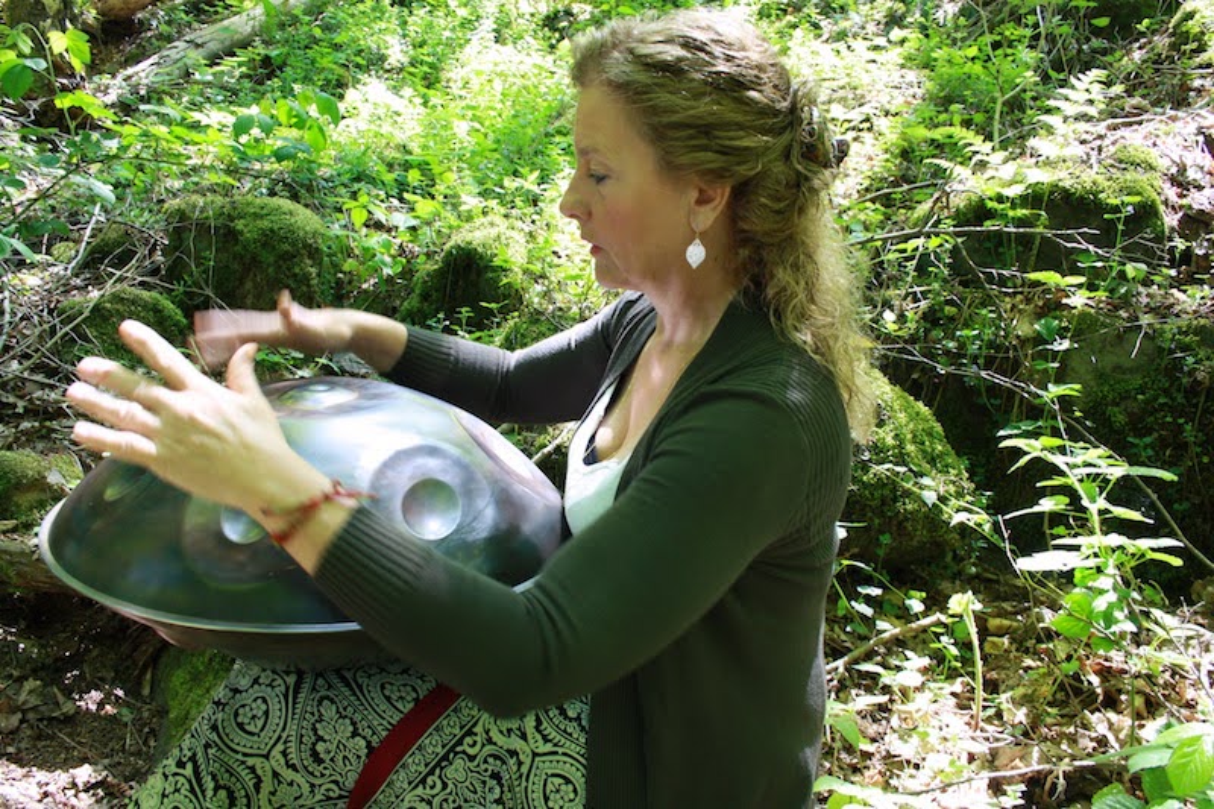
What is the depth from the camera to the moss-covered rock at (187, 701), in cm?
260.0
